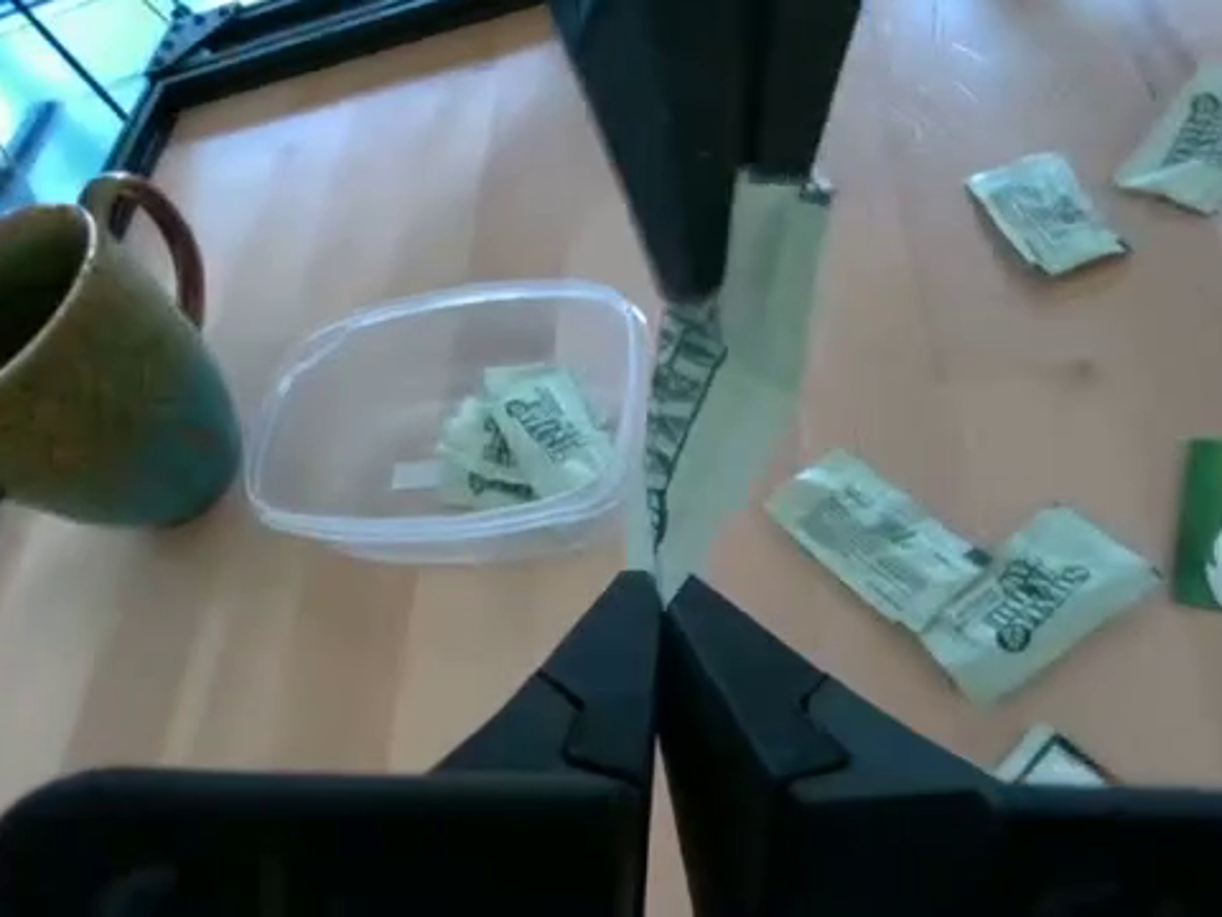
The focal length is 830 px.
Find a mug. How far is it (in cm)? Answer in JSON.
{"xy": [39, 378], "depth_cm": 26.7}
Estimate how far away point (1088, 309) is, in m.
0.273
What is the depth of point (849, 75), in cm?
36.8
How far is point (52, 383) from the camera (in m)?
0.270
